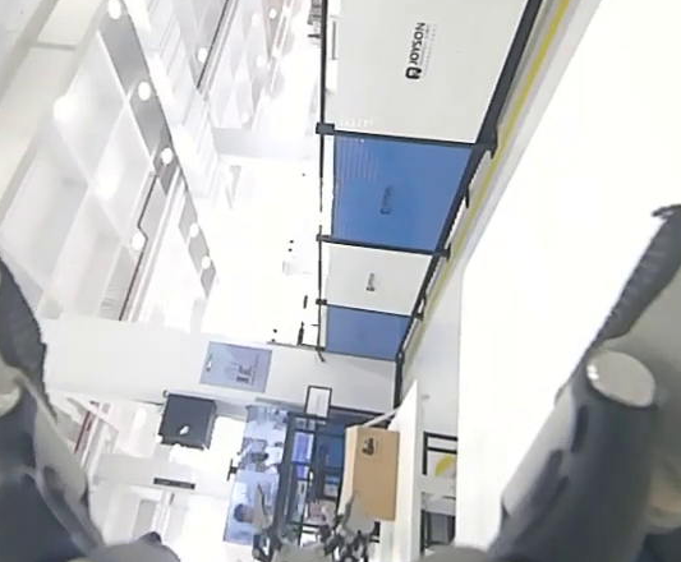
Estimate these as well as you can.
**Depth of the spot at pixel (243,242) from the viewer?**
19.3 feet

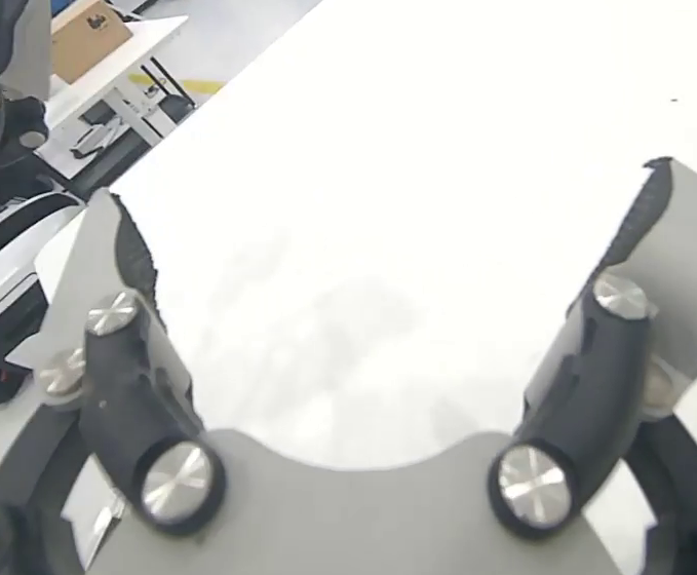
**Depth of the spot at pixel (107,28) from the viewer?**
5.0 feet

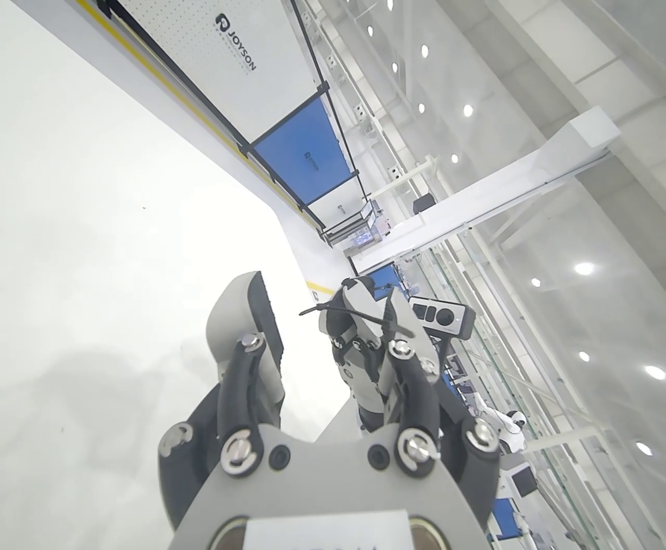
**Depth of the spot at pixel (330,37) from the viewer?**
14.4 feet

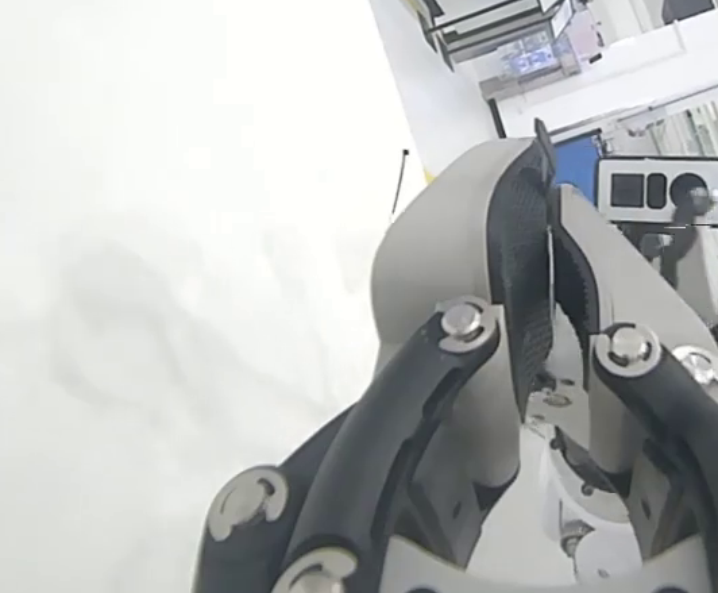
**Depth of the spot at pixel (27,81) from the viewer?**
0.9 feet

